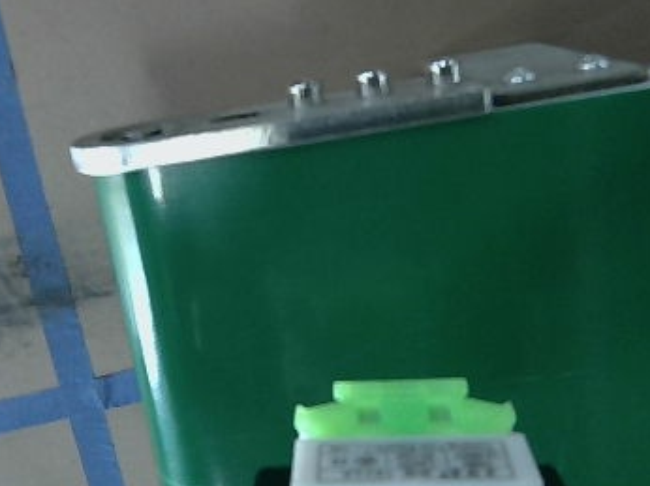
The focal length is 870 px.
Between the spot at (645, 40) and the button at pixel (417, 477), the greater distance from the camera belongs to the spot at (645, 40).
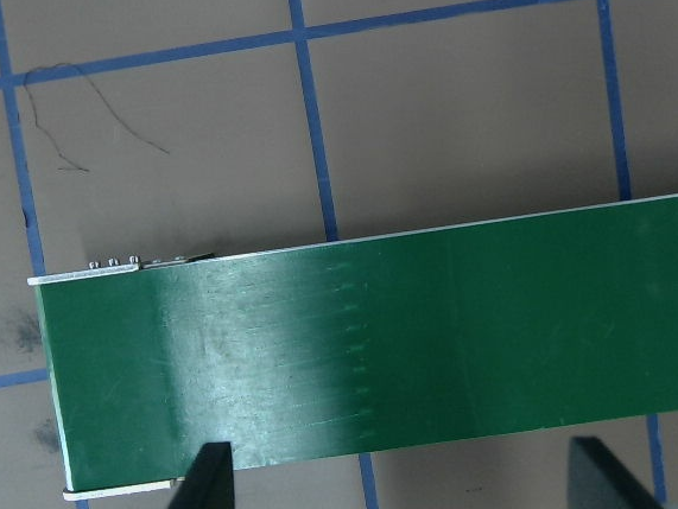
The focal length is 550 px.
Between the belt at pixel (386, 361) and the spot at (644, 477), the greater distance from the camera belongs to the spot at (644, 477).
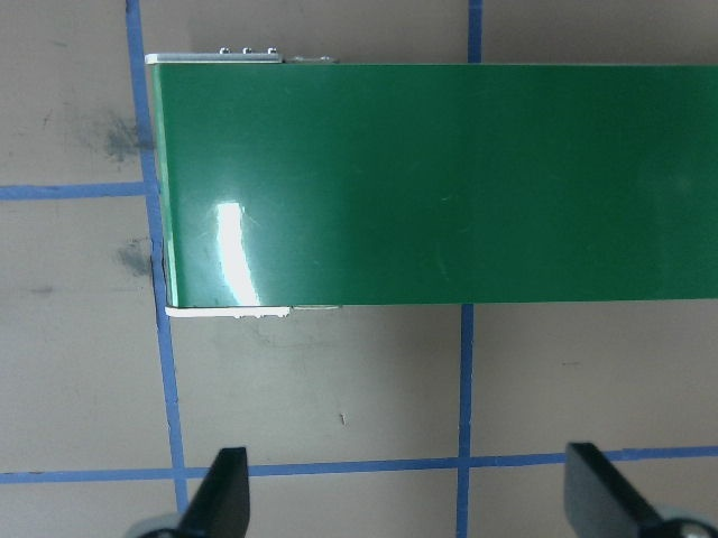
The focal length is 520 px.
Between the spot at (286, 127) and the spot at (90, 159), the greater distance from the camera belongs to the spot at (90, 159).
